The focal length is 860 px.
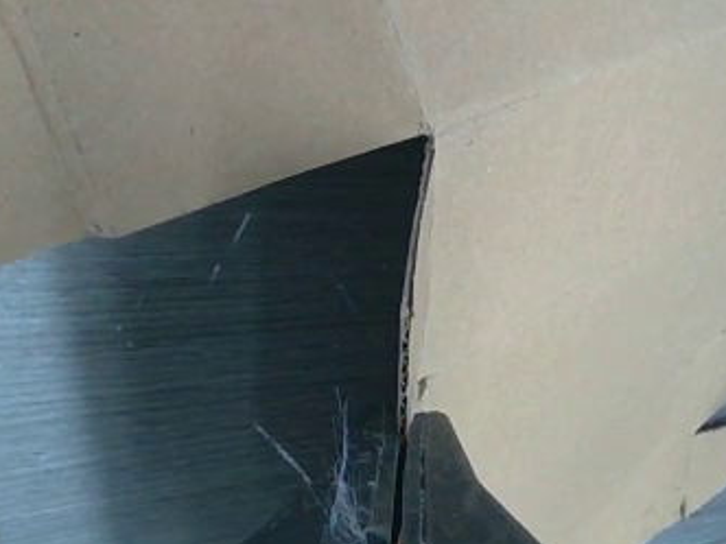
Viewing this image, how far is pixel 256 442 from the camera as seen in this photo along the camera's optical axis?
31.3 centimetres

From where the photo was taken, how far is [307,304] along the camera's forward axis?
307 millimetres

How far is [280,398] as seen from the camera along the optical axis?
31.3 centimetres

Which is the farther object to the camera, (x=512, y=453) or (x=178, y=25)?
(x=512, y=453)

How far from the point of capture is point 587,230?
26.6cm

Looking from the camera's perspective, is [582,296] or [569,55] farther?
[582,296]

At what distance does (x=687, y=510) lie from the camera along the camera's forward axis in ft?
1.508

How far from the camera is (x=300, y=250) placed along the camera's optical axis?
0.299 metres

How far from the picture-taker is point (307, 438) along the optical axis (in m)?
0.324

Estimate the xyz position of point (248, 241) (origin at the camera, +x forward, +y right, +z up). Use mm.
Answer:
(288, -38, 10)

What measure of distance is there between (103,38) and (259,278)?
119 millimetres

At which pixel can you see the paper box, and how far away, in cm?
(619,226), 27.6 cm

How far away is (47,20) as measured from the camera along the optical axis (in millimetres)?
187

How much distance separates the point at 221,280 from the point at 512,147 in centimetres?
11.0

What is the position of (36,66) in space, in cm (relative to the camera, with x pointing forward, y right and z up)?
(18.7, -7.0, 4.4)

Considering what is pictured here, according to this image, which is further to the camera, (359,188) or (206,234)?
(359,188)

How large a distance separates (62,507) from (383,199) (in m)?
0.151

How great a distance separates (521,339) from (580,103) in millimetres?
75
